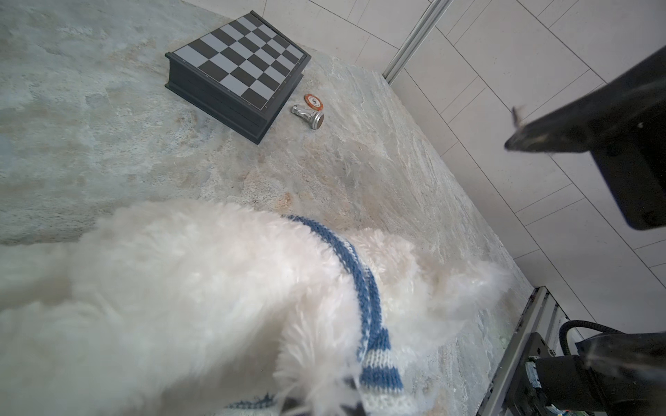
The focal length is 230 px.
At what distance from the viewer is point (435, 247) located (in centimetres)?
42.5

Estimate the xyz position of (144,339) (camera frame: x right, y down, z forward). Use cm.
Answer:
(-4.9, 3.0, 6.4)

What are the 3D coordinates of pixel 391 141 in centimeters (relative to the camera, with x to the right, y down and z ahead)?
(16.6, -17.6, 55.1)

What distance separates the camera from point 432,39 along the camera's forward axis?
69.7cm

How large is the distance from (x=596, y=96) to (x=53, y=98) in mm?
390

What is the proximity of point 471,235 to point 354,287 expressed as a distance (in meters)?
0.527

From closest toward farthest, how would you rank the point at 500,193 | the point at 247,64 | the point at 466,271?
the point at 466,271 < the point at 247,64 < the point at 500,193

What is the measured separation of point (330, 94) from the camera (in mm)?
506

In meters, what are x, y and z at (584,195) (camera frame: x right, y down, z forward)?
(0.590, -0.056, 0.521)

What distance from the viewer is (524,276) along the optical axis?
0.574 metres

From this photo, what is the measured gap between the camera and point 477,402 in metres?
0.301

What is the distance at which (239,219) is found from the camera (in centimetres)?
9.6

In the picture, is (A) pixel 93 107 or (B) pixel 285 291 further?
(A) pixel 93 107

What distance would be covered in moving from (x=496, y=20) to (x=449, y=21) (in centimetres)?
12.0

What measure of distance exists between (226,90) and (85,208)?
0.182m

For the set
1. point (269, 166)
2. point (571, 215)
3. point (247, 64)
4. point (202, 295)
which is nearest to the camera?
point (202, 295)

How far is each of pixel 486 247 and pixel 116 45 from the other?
2.370ft

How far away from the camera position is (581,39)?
490 millimetres

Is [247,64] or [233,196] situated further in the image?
[247,64]

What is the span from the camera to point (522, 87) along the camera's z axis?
22.32 inches

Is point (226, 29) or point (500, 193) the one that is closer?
point (226, 29)

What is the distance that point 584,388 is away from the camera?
0.311 meters

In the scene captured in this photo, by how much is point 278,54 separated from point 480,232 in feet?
1.842
